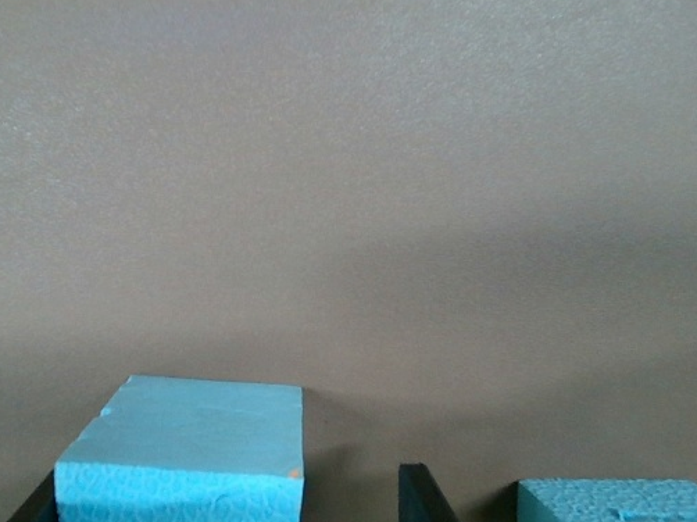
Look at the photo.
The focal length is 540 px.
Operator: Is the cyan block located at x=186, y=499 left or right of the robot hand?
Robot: left
